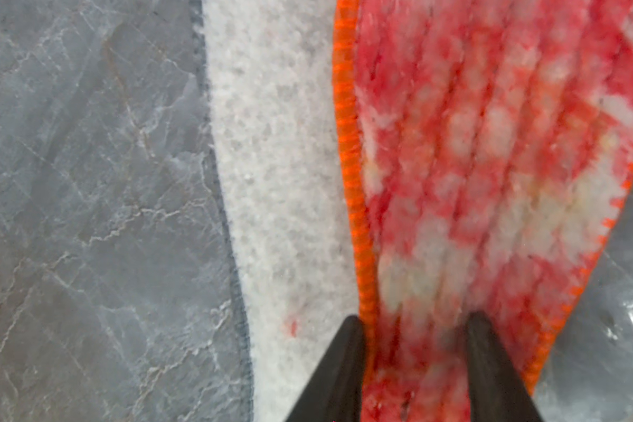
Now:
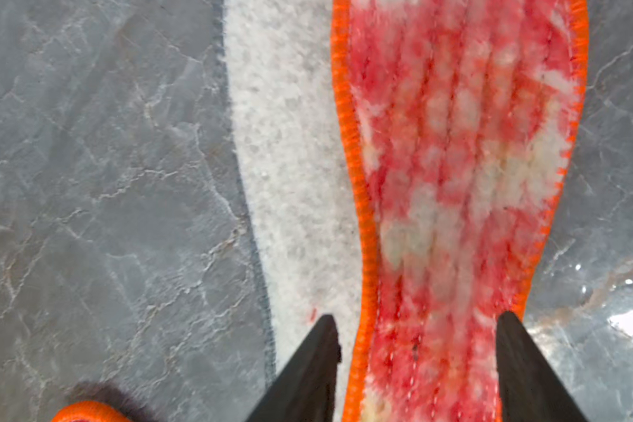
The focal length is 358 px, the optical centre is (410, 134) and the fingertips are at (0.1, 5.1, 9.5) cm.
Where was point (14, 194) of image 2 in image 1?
out of view
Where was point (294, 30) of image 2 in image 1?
out of view
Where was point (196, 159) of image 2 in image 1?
[201, 196]
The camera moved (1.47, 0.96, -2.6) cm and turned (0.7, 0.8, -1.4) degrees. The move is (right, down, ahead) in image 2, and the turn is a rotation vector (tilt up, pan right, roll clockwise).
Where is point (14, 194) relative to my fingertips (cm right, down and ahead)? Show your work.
In image 1: out of view, so can't triangulate
Depth ≈ 17.1 cm
Right of the camera ≈ -19.0 cm
Down from the camera ≈ 2.7 cm
Offset = (right, down, depth) - fingertips = (-19.0, 2.7, 17.1) - (0.1, 5.1, 9.5) = (-19.1, -2.4, 7.6) cm
Between the fingers? no
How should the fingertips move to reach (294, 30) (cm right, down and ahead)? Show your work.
In image 1: out of view, so can't triangulate
Depth ≈ 12.4 cm
Right of the camera ≈ -4.0 cm
Down from the camera ≈ -3.4 cm
Offset = (right, down, depth) - fingertips = (-4.0, -3.4, 12.4) - (0.1, 5.1, 9.5) = (-4.1, -8.5, 2.9) cm
Between the fingers? no
